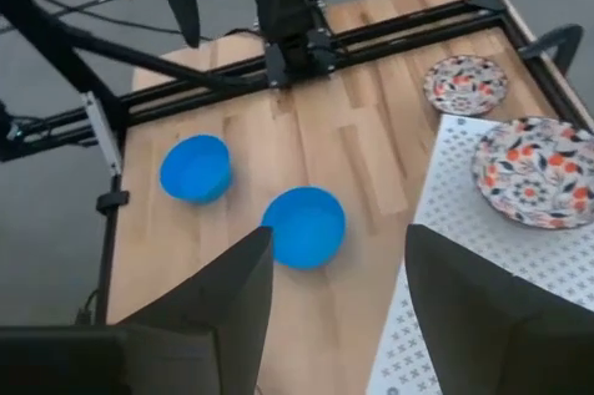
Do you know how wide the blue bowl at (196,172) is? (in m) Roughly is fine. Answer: 0.12
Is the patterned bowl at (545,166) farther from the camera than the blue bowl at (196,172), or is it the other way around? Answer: blue bowl
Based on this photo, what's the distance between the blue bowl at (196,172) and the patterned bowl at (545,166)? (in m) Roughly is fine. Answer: 0.51
